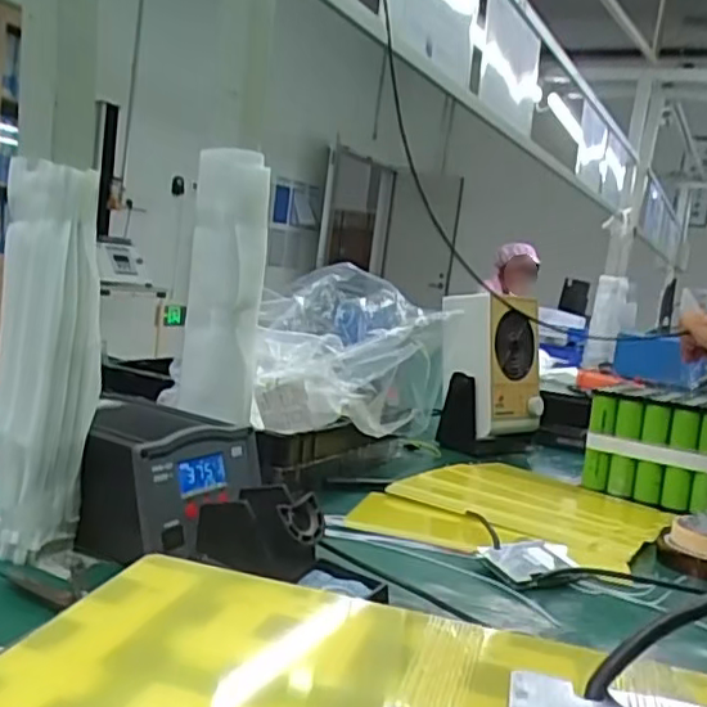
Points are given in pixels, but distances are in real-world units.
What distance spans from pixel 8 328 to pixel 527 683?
0.49 metres

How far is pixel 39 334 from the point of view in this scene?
575 millimetres

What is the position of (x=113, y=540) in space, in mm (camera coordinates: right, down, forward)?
(-195, 152, 609)

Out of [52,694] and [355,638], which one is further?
[355,638]

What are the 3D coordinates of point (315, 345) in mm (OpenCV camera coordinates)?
(-44, -10, 860)

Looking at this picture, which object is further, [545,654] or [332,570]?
[332,570]

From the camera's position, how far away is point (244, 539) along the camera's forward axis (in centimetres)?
58.2

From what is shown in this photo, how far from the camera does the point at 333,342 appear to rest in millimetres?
885

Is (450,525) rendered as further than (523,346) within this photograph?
No

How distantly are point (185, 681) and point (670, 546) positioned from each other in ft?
2.18

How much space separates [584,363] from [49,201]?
7.576ft

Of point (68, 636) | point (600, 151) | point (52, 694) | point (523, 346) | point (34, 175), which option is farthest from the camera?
point (600, 151)

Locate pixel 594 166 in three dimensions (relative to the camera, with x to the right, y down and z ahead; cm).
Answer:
(75.9, -58.9, 235.3)

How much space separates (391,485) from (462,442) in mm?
336

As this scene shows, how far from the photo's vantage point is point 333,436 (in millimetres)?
908

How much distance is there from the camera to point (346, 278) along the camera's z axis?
3.179 ft

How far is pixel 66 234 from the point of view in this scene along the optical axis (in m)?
0.57

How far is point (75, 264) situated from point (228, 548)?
25.2cm

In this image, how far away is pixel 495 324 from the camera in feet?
3.63

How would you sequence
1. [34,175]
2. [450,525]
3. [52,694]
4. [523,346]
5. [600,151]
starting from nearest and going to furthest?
[52,694]
[34,175]
[450,525]
[523,346]
[600,151]

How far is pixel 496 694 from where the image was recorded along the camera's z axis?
0.730ft

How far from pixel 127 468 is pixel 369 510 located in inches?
12.96

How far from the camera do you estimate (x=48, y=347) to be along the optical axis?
22.80 inches
